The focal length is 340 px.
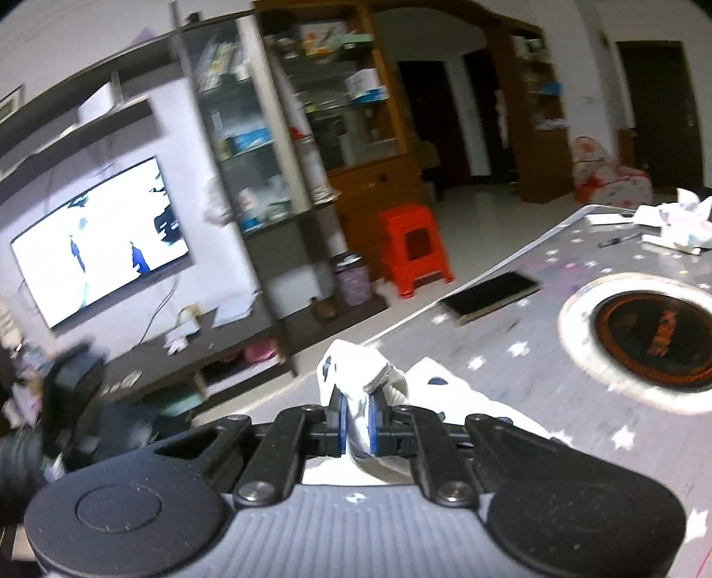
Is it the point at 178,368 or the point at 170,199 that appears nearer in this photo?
the point at 178,368

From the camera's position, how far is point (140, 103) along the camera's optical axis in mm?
1254

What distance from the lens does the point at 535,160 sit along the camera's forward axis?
315.4cm

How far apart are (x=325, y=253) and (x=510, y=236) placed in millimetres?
1650

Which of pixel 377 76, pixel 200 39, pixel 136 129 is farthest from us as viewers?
pixel 377 76

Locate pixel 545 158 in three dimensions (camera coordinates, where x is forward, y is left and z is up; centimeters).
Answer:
(318.6, -213.1, 151.0)

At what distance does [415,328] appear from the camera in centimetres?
48.5

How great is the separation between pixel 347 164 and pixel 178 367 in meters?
1.65

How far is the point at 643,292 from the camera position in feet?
1.27

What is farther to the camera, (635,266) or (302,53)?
(302,53)

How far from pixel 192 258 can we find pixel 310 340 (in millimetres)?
838

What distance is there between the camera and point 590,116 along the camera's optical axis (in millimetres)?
2854

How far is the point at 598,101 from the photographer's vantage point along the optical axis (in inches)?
105.19

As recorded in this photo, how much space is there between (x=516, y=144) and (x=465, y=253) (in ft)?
6.05

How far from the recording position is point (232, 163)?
4.862ft

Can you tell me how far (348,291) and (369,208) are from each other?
0.62 m

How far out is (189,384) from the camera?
1444mm

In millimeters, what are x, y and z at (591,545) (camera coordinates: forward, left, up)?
(32, -38, -40)

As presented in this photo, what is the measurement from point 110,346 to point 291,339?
3.781 feet

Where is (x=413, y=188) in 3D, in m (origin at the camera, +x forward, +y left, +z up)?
(2.342, -0.414, 0.725)

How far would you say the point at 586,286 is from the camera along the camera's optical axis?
0.45 metres

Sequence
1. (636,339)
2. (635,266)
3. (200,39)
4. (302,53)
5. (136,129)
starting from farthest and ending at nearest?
1. (302,53)
2. (136,129)
3. (200,39)
4. (635,266)
5. (636,339)

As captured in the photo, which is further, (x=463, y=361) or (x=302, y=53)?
(x=302, y=53)
